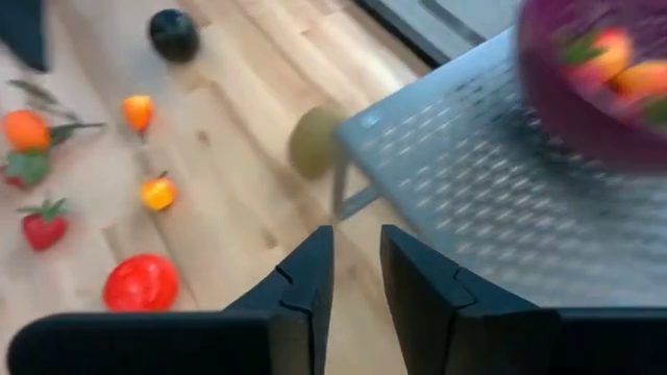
Estimate the distance from the camera to the spot at pixel (x=270, y=107).
Answer: 39.3 centimetres
Identify the one closer to the camera: the spot at pixel (x=601, y=278) or the spot at pixel (x=439, y=276).
Answer: the spot at pixel (x=439, y=276)
What distance separates the spot at pixel (x=594, y=123) from the spot at pixel (x=46, y=131)?
Answer: 45.3 centimetres
Tell me the distance from the viewpoint to the spot at pixel (x=46, y=131).
Answer: 34.6 centimetres
depth check: the spot at pixel (x=594, y=123) beyond the spot at pixel (x=54, y=126)? Answer yes or no.
Answer: no
how far is it the spot at pixel (x=601, y=278) to the spot at pixel (x=439, y=276)
Answer: 15.5 centimetres
Depth of the spot at pixel (x=81, y=169) from the viewer?
Answer: 35.2 centimetres
Estimate the real-world distance between the spot at pixel (x=81, y=169) and the spot at pixel (x=270, y=107).
Answer: 20.7 centimetres
